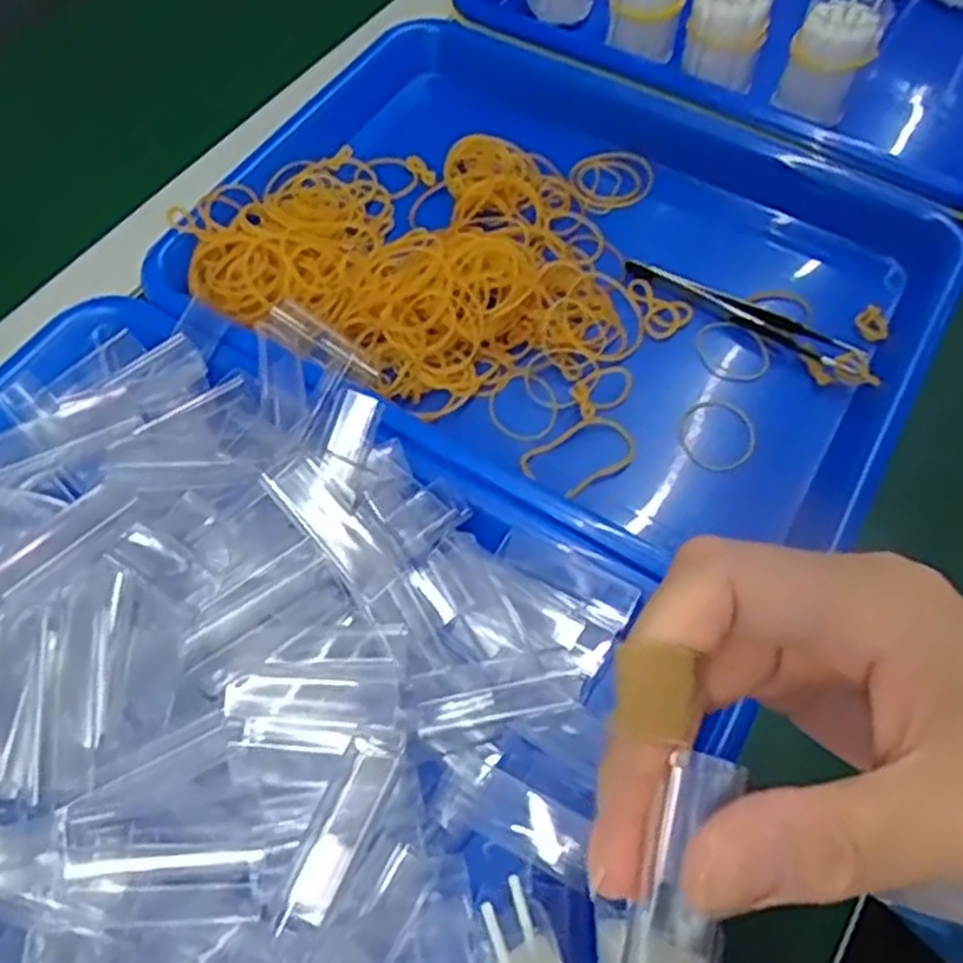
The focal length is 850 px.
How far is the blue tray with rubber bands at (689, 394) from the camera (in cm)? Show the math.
Edge pixels: (235, 170), (893, 452)
Actual span: about 36.0 cm
Span in the image = sqrt((893 - 235)^2 + (452 - 170)^2) = 716 px
Depth = focal length * actual span / span in the image = 850 * 36.0 / 716 = 42.7 cm
